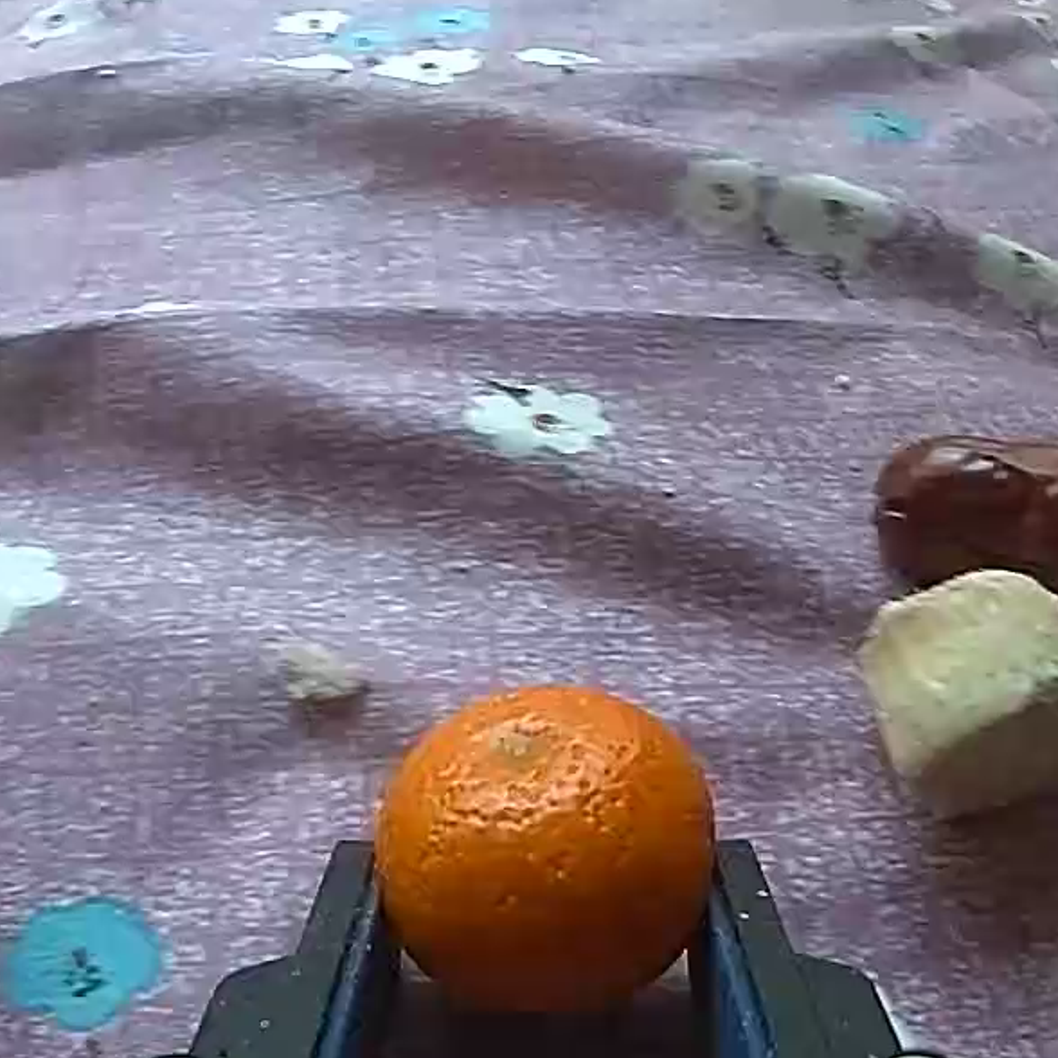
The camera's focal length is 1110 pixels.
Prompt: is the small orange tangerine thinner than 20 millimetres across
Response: no

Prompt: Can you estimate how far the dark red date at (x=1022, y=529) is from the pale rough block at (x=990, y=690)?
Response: approximately 31 millimetres

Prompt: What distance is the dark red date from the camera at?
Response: approximately 145 millimetres

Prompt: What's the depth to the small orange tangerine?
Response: approximately 104 millimetres

